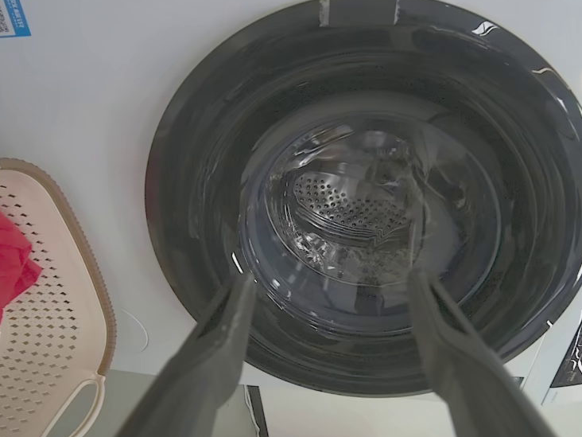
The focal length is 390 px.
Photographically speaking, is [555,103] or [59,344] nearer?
[555,103]

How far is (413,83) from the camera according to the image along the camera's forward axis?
388 mm

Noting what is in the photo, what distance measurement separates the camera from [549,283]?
0.43 metres

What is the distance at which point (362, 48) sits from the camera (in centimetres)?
37.8

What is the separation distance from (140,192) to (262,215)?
0.15m

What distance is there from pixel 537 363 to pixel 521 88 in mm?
446

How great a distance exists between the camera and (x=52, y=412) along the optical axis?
1.554 ft

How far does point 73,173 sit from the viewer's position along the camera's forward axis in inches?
20.58

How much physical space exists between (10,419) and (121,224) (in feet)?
0.87

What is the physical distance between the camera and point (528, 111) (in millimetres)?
367

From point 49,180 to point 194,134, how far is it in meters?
0.17

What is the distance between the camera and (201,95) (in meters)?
0.43

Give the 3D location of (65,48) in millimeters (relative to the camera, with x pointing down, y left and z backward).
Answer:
(-184, 244, -458)

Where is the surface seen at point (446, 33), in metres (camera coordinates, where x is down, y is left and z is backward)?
(-0.172, -0.143, -0.358)

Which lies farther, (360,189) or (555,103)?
(360,189)

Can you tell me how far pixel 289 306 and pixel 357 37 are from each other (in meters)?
0.36

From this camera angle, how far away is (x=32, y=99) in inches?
19.29

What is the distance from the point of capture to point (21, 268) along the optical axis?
1.583 feet

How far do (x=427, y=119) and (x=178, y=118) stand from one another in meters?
0.27

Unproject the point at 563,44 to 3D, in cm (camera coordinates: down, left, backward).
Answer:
(-17.0, -26.3, -35.8)

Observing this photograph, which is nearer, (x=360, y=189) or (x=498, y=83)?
(x=498, y=83)
